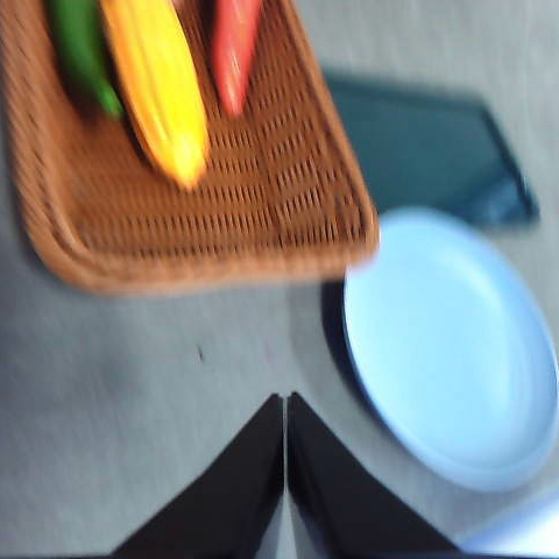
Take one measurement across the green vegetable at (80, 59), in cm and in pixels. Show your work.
Physical size ~ 2.7 cm
Opposite edges: (61, 64), (106, 53)
Size in pixels = sqrt((106 - 61)**2 + (64 - 53)**2) = 46 px
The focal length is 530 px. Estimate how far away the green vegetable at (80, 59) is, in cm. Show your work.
Depth = focal length * physical size / size in pixels = 530 * 2.7 / 46 = 31.1 cm
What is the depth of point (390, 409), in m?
0.354
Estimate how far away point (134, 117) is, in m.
0.307
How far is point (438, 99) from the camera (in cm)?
54.5
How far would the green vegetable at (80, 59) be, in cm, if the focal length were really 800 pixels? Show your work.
Depth = focal length * physical size / size in pixels = 800 * 2.7 / 46 = 47.0 cm
